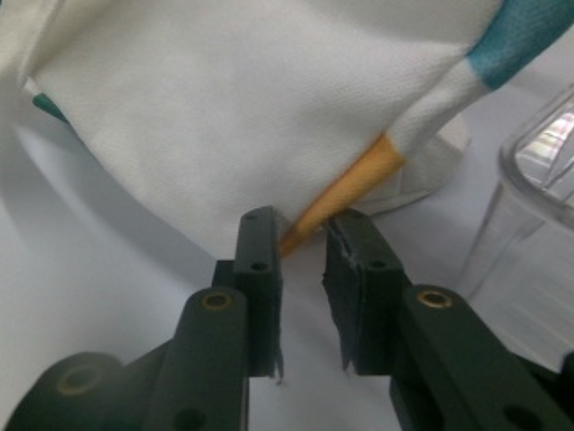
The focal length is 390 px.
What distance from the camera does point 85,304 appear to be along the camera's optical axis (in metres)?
0.147

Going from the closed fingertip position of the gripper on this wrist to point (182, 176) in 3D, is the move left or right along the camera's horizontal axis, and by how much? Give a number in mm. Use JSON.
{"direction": "left", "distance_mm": 35}

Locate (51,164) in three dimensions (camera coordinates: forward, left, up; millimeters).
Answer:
(203, 127, 28)

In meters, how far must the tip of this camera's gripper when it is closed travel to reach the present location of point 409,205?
0.065

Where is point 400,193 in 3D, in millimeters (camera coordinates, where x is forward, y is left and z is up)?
(153, -44, 9)

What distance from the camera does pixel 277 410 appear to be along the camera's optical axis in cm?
11.7

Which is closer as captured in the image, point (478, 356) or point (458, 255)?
point (478, 356)

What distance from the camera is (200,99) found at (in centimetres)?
12.7

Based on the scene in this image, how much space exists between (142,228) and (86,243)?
2.5cm

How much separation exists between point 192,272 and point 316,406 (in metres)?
0.067

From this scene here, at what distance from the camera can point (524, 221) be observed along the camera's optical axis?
14.6cm

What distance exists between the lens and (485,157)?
0.168 meters

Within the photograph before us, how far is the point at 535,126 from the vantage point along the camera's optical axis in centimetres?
17.5

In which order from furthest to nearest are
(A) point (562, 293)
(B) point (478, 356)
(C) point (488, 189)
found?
(C) point (488, 189)
(A) point (562, 293)
(B) point (478, 356)

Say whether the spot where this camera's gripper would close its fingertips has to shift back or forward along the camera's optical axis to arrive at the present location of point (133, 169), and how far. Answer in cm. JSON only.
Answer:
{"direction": "forward", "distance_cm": 1.9}

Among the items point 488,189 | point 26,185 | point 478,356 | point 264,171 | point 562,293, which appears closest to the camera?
point 478,356

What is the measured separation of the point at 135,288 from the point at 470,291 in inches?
4.77

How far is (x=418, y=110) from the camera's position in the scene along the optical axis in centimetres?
9.1

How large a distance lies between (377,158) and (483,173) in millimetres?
84

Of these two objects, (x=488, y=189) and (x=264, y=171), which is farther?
(x=488, y=189)

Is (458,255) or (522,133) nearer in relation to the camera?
(458,255)

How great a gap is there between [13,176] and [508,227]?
0.235 m

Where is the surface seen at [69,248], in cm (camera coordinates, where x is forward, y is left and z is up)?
(16.5, 9.5, -1.5)

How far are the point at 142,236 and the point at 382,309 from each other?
121 millimetres

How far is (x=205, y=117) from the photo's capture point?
12.6cm

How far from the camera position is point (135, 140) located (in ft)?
0.432

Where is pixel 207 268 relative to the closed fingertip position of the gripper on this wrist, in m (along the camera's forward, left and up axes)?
(0.038, 0.034, -0.014)
